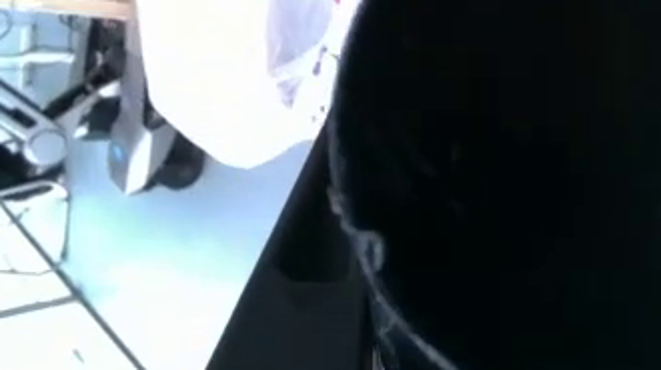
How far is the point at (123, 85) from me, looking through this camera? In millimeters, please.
About 2048 mm from the camera.
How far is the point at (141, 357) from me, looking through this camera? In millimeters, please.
About 2679 mm from the camera.
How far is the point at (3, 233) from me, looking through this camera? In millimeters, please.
About 3359 mm from the camera.
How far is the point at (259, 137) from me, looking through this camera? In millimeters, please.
About 525 mm from the camera.
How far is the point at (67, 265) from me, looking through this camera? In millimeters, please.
About 3263 mm from the camera.
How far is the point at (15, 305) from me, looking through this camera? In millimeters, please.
About 3069 mm from the camera.
